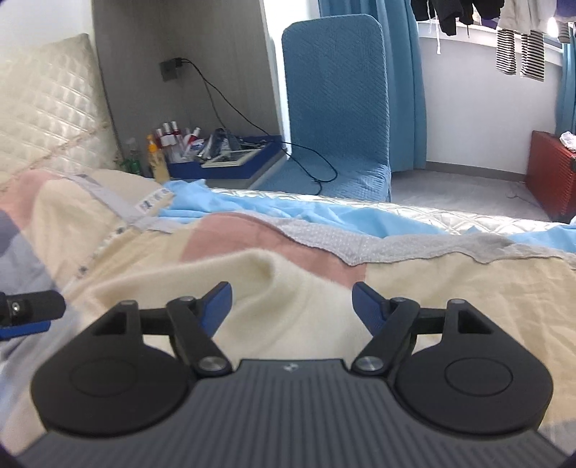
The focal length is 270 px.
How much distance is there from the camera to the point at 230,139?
2.964 ft

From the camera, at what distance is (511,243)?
21.8 cm

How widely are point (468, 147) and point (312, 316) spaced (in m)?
1.814

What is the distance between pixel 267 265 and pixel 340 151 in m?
0.763

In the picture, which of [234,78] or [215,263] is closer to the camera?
[215,263]

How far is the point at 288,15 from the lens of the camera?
855 millimetres

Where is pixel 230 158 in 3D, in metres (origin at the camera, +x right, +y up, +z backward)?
(-0.189, 0.198, -0.785)

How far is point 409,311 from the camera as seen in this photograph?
0.082 meters

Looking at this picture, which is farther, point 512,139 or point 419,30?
point 512,139

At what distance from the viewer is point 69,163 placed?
541 millimetres

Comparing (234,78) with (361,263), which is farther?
(234,78)

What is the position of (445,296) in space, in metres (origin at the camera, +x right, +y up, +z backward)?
(0.127, -0.060, -0.191)

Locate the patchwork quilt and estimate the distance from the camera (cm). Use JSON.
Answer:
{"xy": [449, 288], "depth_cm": 19.7}

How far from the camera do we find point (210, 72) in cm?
87.3

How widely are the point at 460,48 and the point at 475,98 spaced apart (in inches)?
13.29

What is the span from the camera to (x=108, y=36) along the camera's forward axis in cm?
56.9

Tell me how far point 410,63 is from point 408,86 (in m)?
0.149

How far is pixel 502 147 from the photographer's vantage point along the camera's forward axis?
1.336m
